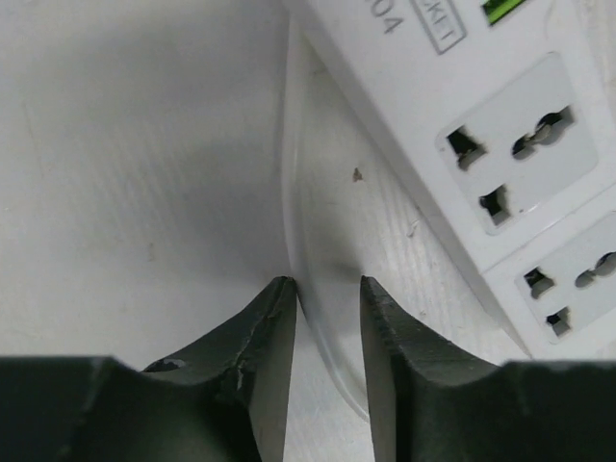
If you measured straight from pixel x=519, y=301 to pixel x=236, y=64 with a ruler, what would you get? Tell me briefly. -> Close to 0.111 m.
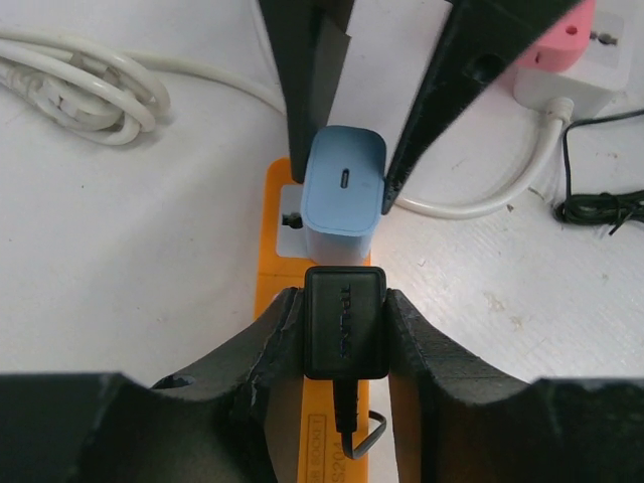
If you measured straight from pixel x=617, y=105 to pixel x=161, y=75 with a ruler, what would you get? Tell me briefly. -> Close to 0.263 m.
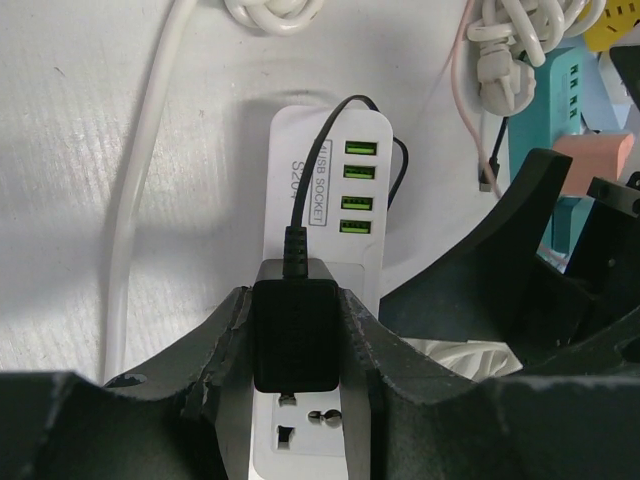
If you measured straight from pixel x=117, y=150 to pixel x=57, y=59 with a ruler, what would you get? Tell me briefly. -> Close to 0.033 m.
